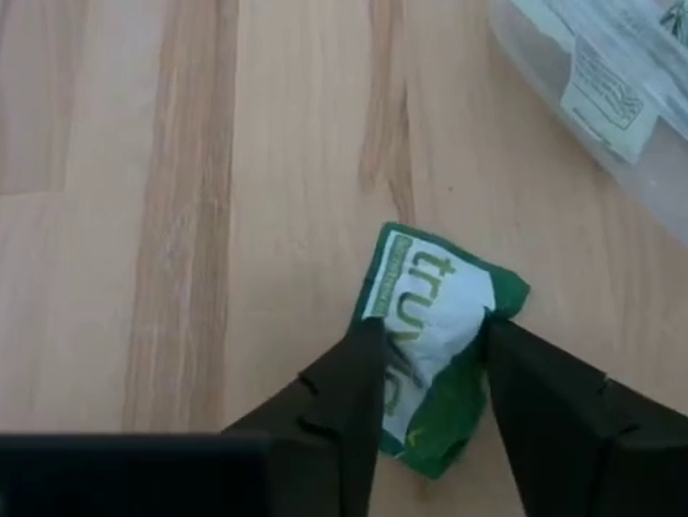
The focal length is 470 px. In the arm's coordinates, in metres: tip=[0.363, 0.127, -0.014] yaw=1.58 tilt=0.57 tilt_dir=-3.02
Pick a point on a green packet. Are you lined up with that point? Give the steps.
Green packet: pixel (435, 290)
Where the gripper would land: (433, 336)
Offset right in the picture ≈ 0.000 m
Offset up in the picture ≈ 0.010 m
Picture right, in the arm's axes = (cos(yaw), sin(yaw)) = (cos(1.58), sin(1.58)) = (-0.009, 1.000)
Picture up, in the arm's axes = (-sin(yaw), cos(yaw)) = (-1.000, -0.009)
Move = offset right * picture right + offset up * picture up = 0.000 * (-0.009, 1.000) + 0.010 * (-1.000, -0.009) = (-0.010, 0.000) m
Target = tip + move = (0.363, 0.127) + (-0.010, 0.000) = (0.353, 0.127) m
Distance to move = sqrt((-0.010)^2 + 0.000^2) = 0.010 m
Lined up (within 0.02 m)? 0.010 < 0.02, so yes
